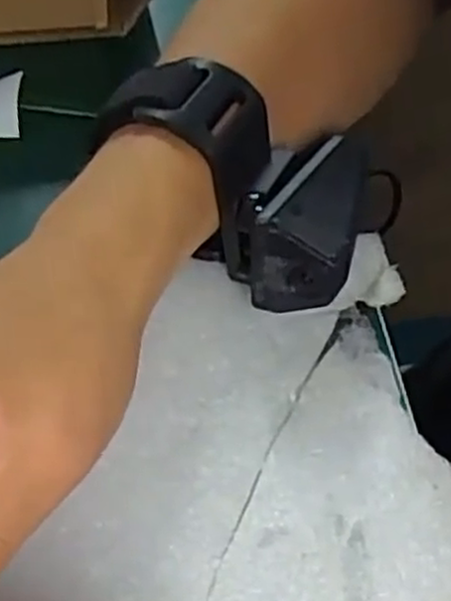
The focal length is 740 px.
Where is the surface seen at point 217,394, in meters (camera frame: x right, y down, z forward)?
(-0.003, 0.032, 0.247)

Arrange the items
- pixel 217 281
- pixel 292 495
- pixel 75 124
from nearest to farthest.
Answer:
pixel 292 495
pixel 217 281
pixel 75 124

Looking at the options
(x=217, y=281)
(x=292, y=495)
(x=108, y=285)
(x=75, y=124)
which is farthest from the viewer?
(x=75, y=124)

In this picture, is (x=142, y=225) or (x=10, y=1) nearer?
(x=142, y=225)

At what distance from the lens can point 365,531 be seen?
0.224 metres

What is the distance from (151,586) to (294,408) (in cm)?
7.6

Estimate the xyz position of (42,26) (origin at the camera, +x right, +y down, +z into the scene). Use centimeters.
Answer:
(-8.0, -11.7, 33.1)

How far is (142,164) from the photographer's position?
0.234m

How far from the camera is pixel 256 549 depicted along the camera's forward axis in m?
0.218

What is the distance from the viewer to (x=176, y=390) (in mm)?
245

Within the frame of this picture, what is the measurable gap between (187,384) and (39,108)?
0.466 ft

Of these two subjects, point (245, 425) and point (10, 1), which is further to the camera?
point (10, 1)

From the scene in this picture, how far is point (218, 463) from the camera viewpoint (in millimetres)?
233

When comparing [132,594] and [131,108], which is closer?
[132,594]

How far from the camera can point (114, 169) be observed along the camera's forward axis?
234 millimetres

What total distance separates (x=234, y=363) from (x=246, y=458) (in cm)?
3.5

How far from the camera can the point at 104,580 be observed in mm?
209

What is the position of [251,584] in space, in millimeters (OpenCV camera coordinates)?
(8, 84, 212)

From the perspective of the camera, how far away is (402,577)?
217 millimetres

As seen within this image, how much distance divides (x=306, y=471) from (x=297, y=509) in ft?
0.043

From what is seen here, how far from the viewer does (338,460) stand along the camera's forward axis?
0.774 ft

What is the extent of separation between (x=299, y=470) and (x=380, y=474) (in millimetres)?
26

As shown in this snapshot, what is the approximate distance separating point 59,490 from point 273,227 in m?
0.105
